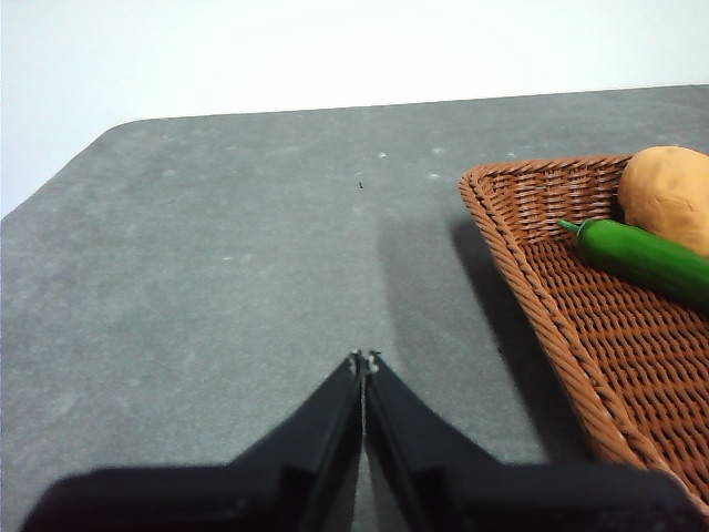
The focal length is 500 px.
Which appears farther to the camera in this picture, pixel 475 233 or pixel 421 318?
pixel 475 233

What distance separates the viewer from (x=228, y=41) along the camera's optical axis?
672mm

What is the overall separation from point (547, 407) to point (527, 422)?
0.02 metres

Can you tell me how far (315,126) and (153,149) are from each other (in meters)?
0.20

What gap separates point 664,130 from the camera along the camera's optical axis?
23.32 inches

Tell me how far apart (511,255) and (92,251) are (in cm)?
33.5

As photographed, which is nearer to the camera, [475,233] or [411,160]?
[475,233]

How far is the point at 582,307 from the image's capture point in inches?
12.13

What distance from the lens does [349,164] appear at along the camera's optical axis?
21.60 inches

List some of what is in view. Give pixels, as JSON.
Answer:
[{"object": "wicker basket", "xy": [576, 321]}]

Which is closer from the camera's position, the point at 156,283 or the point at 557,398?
the point at 557,398

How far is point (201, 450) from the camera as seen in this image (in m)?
0.25

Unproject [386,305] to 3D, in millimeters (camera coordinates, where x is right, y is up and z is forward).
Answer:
(16, -26, 338)

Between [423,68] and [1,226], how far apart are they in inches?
21.22

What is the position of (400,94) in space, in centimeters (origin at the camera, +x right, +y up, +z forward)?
(5.4, 24.7, 72.4)

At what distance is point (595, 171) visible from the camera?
1.219 feet

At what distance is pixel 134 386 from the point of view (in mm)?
286

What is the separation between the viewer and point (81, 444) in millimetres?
254
